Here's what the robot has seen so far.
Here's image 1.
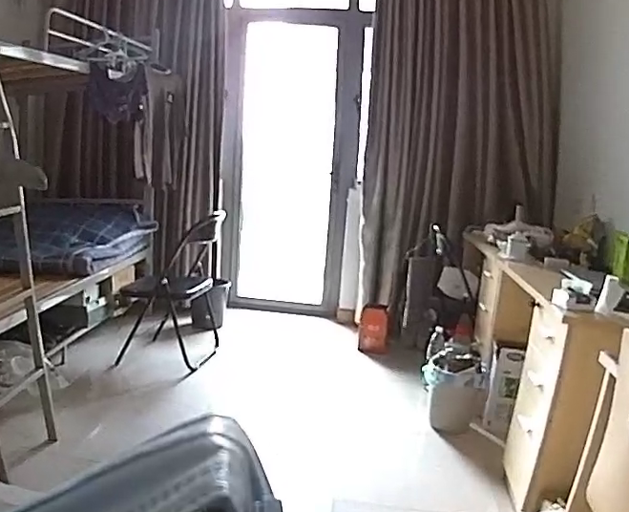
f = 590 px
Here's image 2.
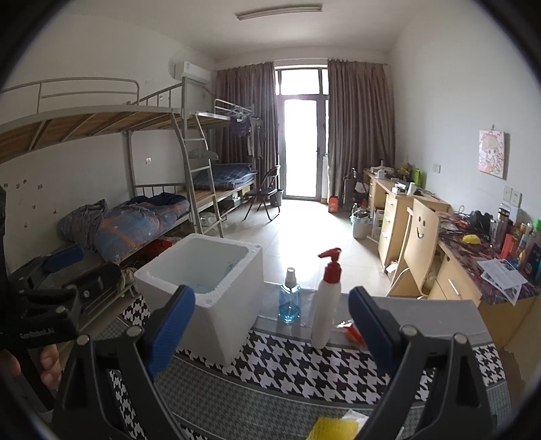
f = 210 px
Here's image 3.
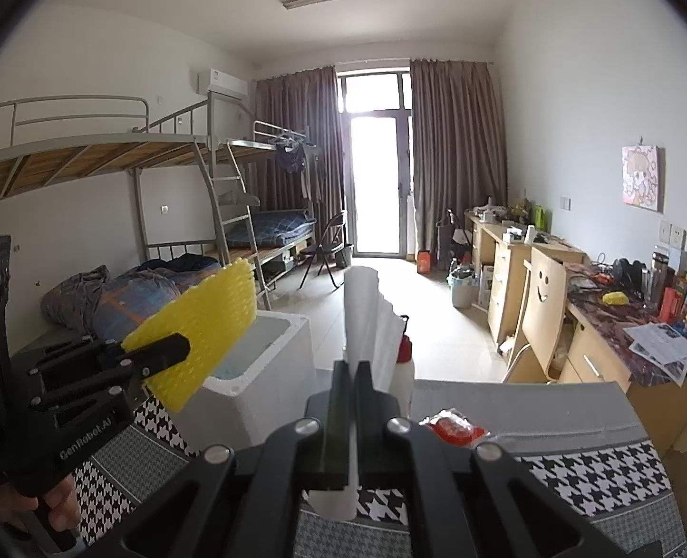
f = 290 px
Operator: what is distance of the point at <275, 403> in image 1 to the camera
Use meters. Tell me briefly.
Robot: About 2.39 m.
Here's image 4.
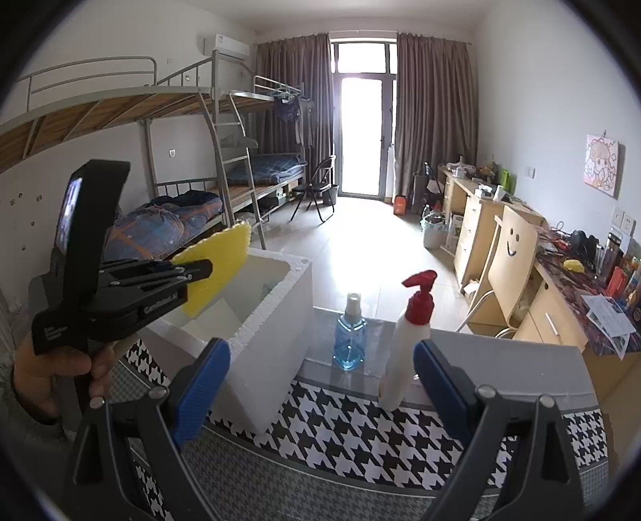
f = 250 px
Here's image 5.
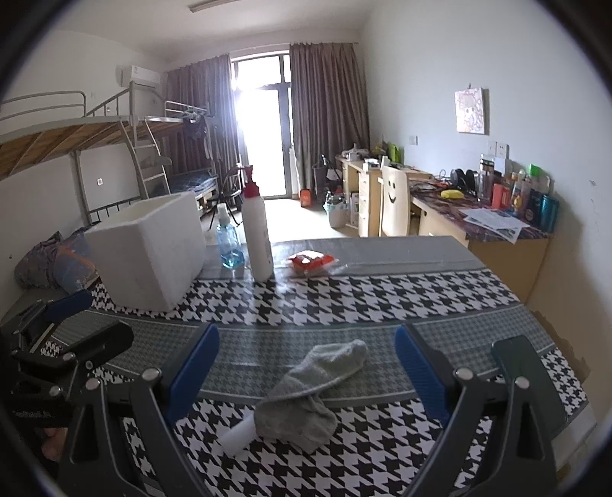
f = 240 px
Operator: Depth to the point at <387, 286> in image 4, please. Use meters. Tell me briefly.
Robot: That's 1.70 m.
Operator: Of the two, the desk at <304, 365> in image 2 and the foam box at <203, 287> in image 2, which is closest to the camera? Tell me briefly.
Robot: The desk, by the look of it.
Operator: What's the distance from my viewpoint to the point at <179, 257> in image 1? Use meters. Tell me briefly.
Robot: About 2.90 m from the camera.
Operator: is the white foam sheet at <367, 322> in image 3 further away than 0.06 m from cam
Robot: yes
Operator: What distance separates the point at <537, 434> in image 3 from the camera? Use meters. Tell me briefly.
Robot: Approximately 0.31 m.
